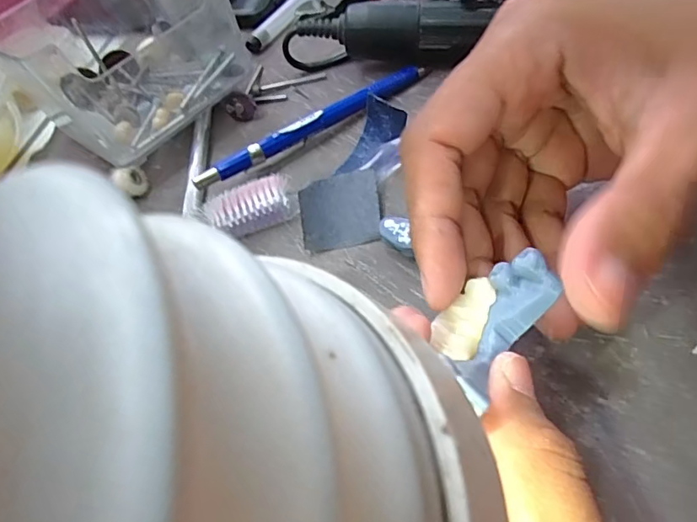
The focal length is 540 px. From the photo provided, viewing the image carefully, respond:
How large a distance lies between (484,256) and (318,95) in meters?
0.160

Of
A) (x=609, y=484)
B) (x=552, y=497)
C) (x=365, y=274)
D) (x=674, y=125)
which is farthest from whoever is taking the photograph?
(x=365, y=274)

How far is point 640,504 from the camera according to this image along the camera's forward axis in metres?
0.150

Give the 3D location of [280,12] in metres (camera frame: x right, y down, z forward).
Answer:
(-0.040, -0.146, 0.313)

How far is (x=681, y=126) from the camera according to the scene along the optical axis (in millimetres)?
124

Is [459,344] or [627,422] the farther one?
[627,422]

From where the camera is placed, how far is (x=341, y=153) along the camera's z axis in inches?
9.88

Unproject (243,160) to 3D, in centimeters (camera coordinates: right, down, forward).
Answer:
(-4.7, -4.5, 24.1)

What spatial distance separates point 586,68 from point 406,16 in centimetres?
14.4

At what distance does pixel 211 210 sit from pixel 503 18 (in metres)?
0.139

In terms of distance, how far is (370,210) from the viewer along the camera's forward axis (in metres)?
0.222

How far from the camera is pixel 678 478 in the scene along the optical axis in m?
0.152

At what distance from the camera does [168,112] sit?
25.7 cm

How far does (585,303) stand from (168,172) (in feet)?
0.702

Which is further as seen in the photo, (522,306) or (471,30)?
(471,30)

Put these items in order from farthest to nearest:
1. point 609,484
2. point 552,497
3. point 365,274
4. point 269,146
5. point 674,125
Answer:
point 269,146 → point 365,274 → point 609,484 → point 674,125 → point 552,497

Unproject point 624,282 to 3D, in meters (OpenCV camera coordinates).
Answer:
(0.057, 0.004, 0.111)

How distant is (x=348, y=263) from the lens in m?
0.216

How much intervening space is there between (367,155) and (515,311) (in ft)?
0.428

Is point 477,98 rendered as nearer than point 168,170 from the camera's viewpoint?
Yes

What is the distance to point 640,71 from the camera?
0.440 feet

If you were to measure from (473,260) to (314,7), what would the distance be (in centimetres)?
23.4

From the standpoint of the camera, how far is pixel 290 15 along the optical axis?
1.036 ft
